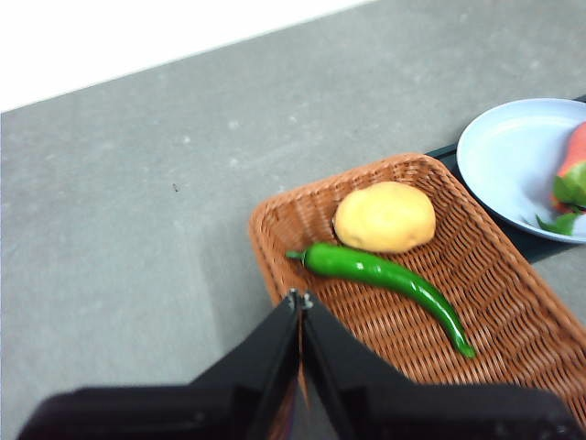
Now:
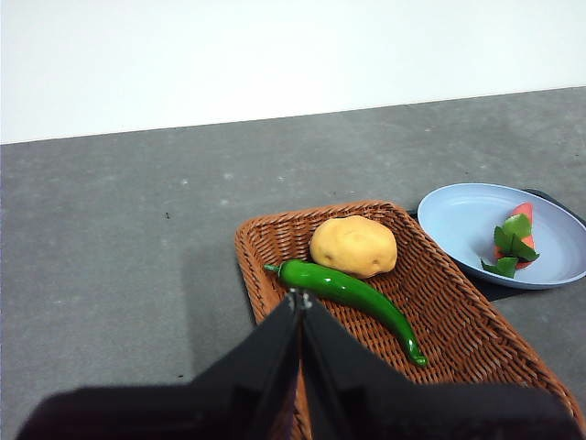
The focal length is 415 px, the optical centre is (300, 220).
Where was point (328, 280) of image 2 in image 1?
[358, 264]
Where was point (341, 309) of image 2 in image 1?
[377, 293]
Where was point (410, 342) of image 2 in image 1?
[455, 329]
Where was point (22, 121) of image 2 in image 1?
[0, 89]
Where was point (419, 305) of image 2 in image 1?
[464, 280]
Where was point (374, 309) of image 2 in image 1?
[413, 296]
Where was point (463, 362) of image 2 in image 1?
[517, 350]
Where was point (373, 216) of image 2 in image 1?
[404, 174]
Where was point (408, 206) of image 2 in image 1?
[445, 138]
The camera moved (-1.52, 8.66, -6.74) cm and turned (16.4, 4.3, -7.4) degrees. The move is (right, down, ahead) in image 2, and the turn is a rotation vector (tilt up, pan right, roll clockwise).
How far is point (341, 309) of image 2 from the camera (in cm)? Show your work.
Match in image 1: (377, 293)
Lens distortion: small
With the camera's turn undone = (377, 293) rotated by (-16.4, -4.3, 7.4) degrees = (332, 432)
Disparity in y = 432 − 309 = 123 px
Pixels from centre = 432 − 220 = 212 px
Depth = (focal length × move down − pixels from centre × move ahead) ÷ disparity = (415 × 8.66 − 212 × (-6.74)) ÷ 123 = (3593.9 − (-1428.88)) ÷ 123 = 5022.78 ÷ 123 = 40.8 cm
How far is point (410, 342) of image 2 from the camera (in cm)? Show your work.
Match in image 1: (455, 329)
Lens distortion: small
With the camera's turn undone = (455, 329) rotated by (-16.4, -4.3, 7.4) degrees = (414, 486)
Disparity in y = 486 − 342 = 144 px
Pixels from centre = 486 − 220 = 266 px
Depth = (focal length × move down − pixels from centre × move ahead) ÷ disparity = (415 × 8.66 − 266 × (-6.74)) ÷ 144 = (3593.9 − (-1792.84)) ÷ 144 = 5386.74 ÷ 144 = 37.4 cm
